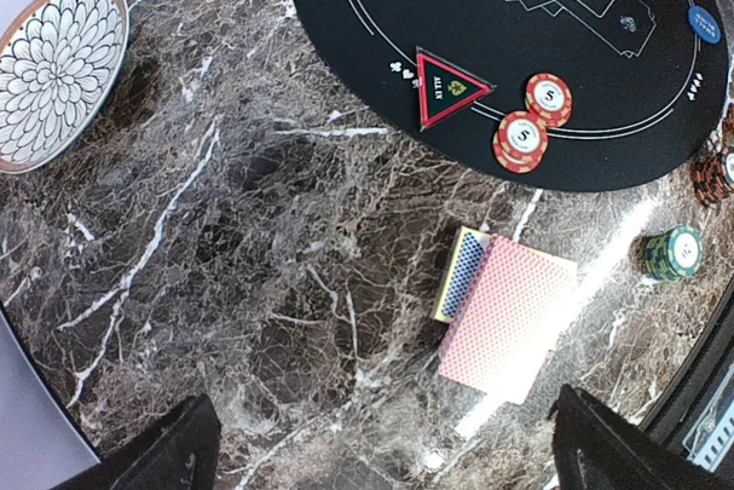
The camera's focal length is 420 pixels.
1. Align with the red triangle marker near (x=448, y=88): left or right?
Right.
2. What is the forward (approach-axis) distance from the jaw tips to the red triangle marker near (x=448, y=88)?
253 millimeters.
